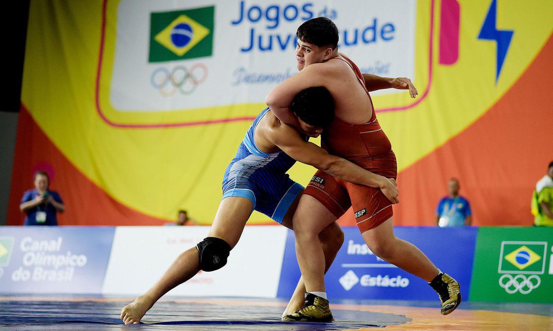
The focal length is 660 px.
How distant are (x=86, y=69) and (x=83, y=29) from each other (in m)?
0.75

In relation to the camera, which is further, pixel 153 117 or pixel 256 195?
pixel 153 117

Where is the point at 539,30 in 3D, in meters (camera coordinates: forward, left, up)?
(8.90, -3.54, 1.82)

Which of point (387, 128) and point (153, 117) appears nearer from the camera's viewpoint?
point (387, 128)

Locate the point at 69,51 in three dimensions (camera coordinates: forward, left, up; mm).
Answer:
(12180, 3822, 2105)

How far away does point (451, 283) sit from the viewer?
11.1 ft

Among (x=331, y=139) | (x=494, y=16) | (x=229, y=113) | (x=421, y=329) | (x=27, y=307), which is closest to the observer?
(x=421, y=329)

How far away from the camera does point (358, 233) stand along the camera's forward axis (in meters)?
6.38

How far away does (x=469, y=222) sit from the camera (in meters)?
8.87

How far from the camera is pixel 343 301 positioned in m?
5.79

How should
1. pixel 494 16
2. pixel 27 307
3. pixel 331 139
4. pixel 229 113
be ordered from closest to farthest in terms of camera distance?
pixel 331 139
pixel 27 307
pixel 494 16
pixel 229 113

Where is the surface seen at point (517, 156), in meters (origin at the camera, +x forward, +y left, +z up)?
(8.95, -3.27, 0.12)

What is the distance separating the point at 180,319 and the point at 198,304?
5.94ft

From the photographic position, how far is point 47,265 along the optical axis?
752 centimetres

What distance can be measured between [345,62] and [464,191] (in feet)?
20.9

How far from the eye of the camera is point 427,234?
6.25 metres

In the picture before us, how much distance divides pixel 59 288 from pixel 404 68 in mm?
5545

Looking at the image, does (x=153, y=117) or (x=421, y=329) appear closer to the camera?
(x=421, y=329)

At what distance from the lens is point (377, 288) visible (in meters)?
6.18

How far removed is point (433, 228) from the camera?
6246 millimetres

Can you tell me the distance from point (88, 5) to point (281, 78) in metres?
4.22

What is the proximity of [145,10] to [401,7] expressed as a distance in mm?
4598

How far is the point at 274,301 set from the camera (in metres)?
5.62
